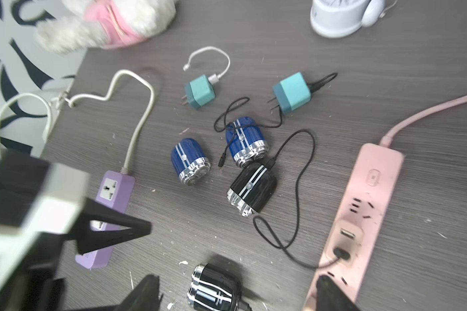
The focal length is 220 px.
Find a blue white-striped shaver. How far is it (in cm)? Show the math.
Position in the image: (192, 165)
Edge pixels: (177, 143), (199, 178)
Apparent size = √((199 - 177)² + (178 - 143)²) = 41 px
Actual size ≈ 6.8 cm
Distance = focal length × actual size / apparent size = 220 × 6.8 / 41 = 36.5 cm
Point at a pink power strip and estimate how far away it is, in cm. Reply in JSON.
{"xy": [353, 234], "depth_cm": 25.0}
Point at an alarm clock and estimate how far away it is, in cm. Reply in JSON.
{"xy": [349, 2], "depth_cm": 31.8}
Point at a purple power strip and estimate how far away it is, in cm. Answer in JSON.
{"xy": [117, 184], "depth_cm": 40.9}
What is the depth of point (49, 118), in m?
0.594
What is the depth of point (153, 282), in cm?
9.3
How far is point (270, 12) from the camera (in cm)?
43.2
